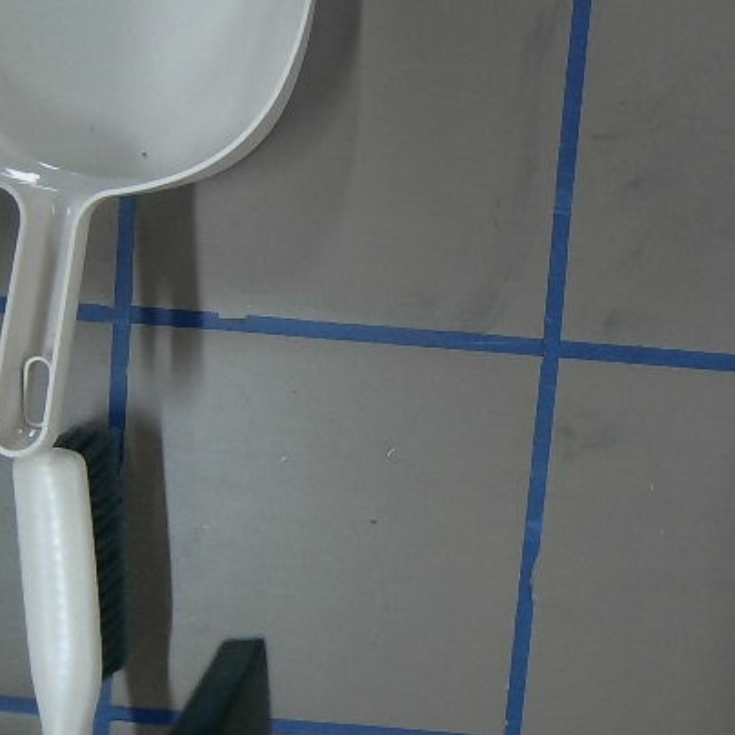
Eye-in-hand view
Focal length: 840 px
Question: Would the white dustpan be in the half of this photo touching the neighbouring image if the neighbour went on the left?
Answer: yes

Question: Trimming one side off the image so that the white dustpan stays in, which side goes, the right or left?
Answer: right

